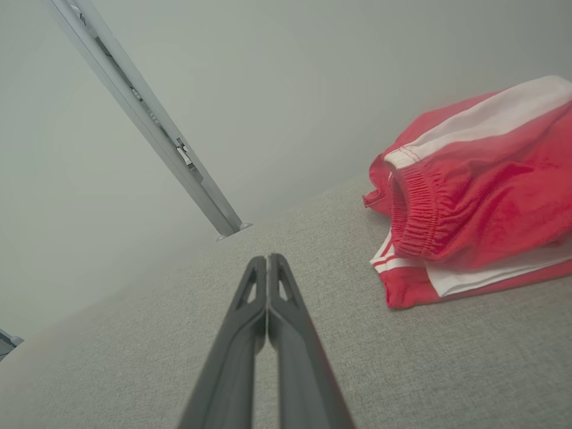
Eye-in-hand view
| estimated depth of the spot at (40, 103) | 62.2 cm |
| the spot at (469, 215) observed depth | 22.1 cm |
| shallower of the spot at (129, 356) and the spot at (559, 157) | the spot at (559, 157) |
